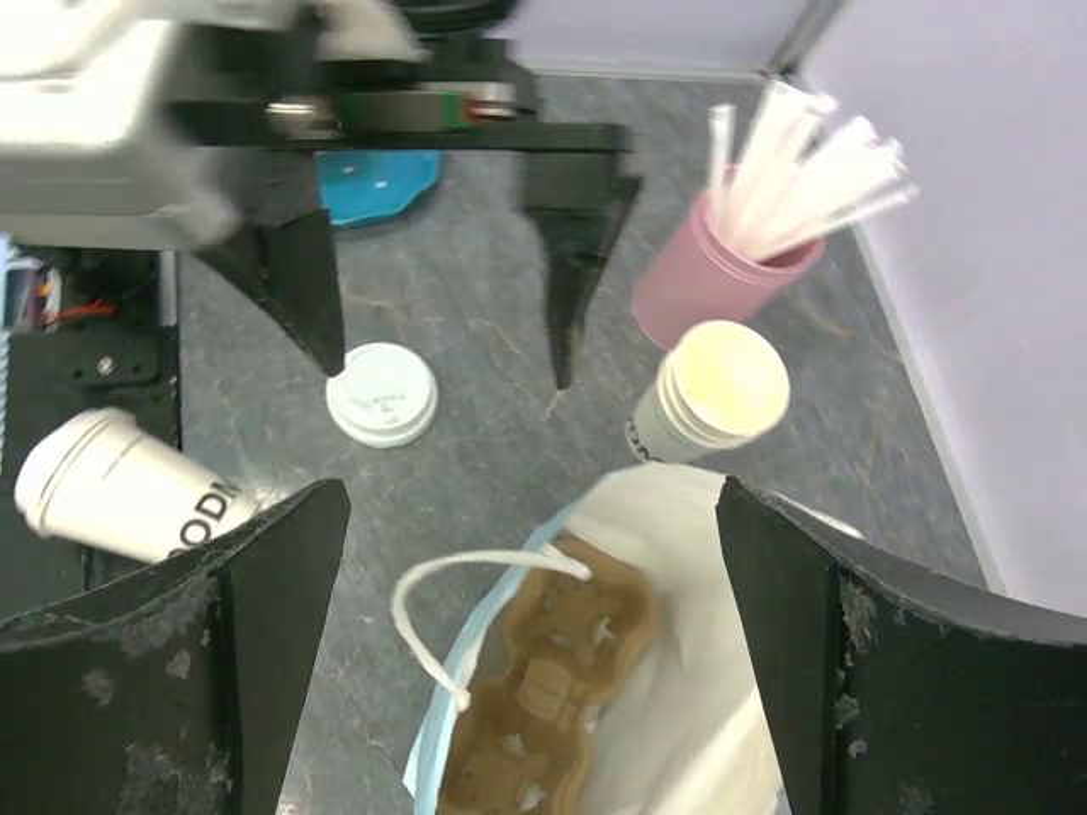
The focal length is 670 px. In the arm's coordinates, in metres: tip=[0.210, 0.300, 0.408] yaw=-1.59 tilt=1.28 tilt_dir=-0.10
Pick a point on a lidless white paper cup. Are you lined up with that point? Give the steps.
Lidless white paper cup: at (99, 484)
Spot straight below the gripper: (405, 634)
Offset right in the image ≈ -0.201 m
Offset up in the image ≈ 0.079 m
Image right, in the arm's axes = (cos(yaw), sin(yaw)) = (cos(-1.59), sin(-1.59)) = (-0.019, -1.000)
Image up, in the arm's axes = (-sin(yaw), cos(yaw)) = (1.000, -0.019)
Move = offset right · image right + offset up · image up = -0.201 · (-0.019, -1.000) + 0.079 · (1.000, -0.019) = (0.083, 0.199) m
Goal = tip + move = (0.210, 0.300) + (0.083, 0.199) = (0.293, 0.499) m
Length of the move = √(0.083² + 0.199²) = 0.216 m
Lined up (within 0.02 m)? 0.216 ≥ 0.02, so no
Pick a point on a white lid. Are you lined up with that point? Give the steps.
White lid: at (382, 399)
Spot straight below the gripper: (405, 634)
Offset right in the image ≈ -0.032 m
Offset up in the image ≈ 0.179 m
Image right, in the arm's axes = (cos(yaw), sin(yaw)) = (cos(-1.59), sin(-1.59)) = (-0.019, -1.000)
Image up, in the arm's axes = (-sin(yaw), cos(yaw)) = (1.000, -0.019)
Move = offset right · image right + offset up · image up = -0.032 · (-0.019, -1.000) + 0.179 · (1.000, -0.019) = (0.180, 0.029) m
Goal = tip + move = (0.210, 0.300) + (0.180, 0.029) = (0.390, 0.329) m
Length of the move = √(0.180² + 0.029²) = 0.182 m
Lined up (within 0.02 m)? 0.182 ≥ 0.02, so no
